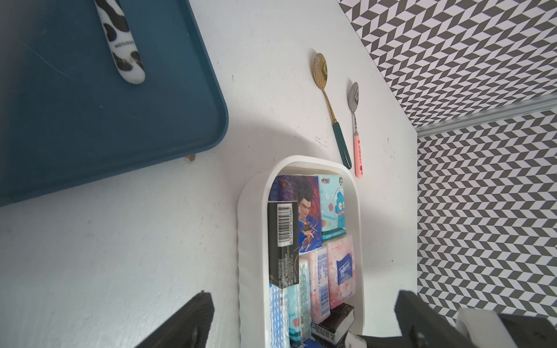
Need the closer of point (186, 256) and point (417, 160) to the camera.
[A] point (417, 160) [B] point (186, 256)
B
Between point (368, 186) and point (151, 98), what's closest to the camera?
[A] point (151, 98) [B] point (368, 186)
A
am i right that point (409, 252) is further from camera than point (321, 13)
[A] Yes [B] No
A
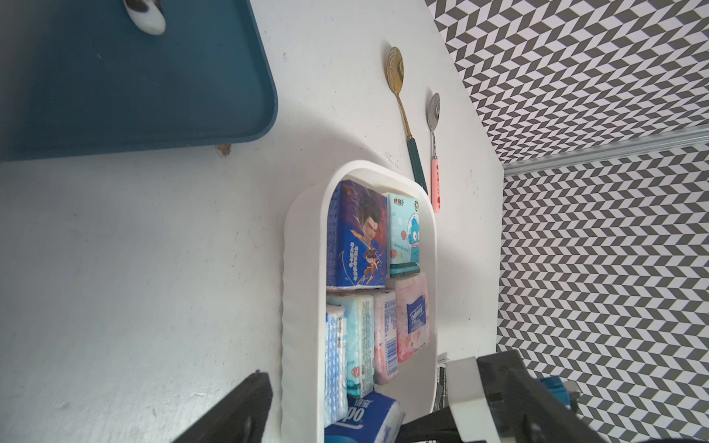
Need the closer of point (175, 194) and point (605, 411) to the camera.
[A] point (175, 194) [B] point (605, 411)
A
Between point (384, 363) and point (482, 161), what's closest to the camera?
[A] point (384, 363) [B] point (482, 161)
A
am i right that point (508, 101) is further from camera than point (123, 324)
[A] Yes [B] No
A
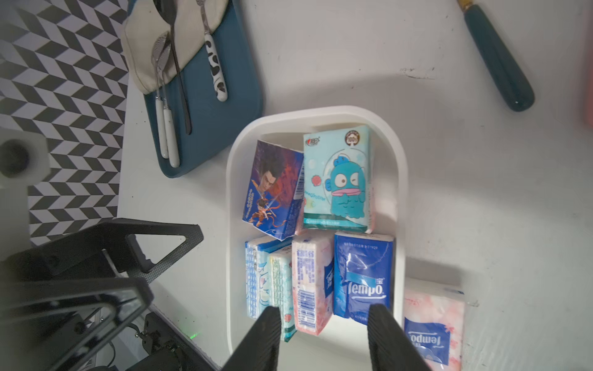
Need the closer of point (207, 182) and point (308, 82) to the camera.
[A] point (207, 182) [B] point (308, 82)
B
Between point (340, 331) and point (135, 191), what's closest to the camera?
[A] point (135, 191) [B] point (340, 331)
B
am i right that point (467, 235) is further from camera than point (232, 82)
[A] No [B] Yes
A
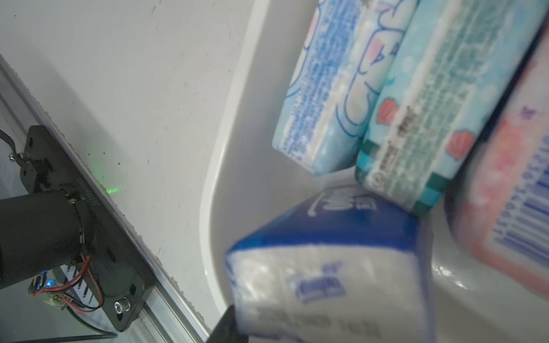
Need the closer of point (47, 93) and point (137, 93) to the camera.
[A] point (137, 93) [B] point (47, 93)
A
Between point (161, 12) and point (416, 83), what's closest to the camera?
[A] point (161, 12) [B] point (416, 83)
B
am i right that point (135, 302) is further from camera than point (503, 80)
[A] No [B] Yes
B
